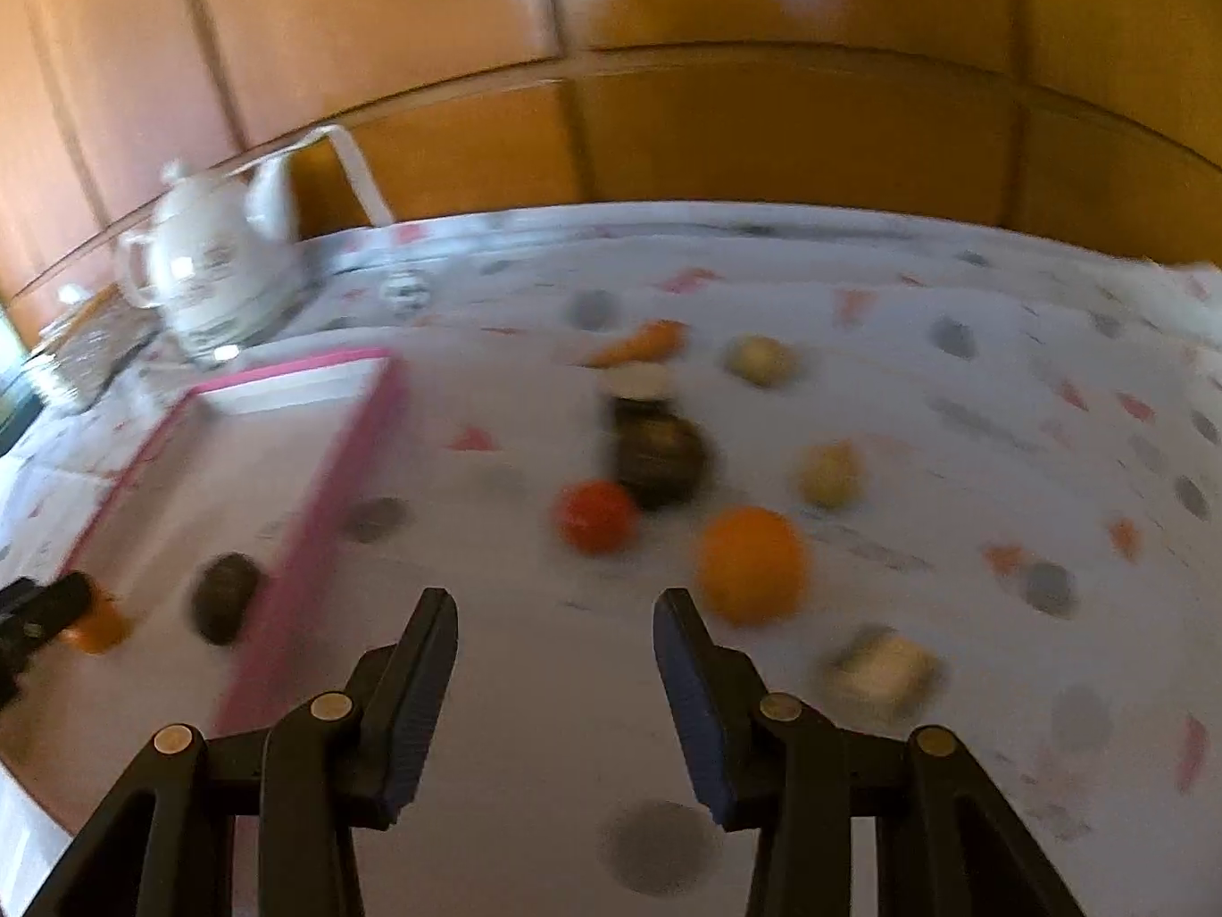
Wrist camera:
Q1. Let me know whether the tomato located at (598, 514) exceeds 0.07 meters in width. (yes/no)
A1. no

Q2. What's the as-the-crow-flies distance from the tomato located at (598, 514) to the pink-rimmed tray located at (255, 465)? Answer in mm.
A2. about 212 millimeters

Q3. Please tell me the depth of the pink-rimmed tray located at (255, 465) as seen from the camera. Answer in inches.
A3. about 11.5 inches

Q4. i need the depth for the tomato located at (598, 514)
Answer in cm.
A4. about 20.5 centimeters

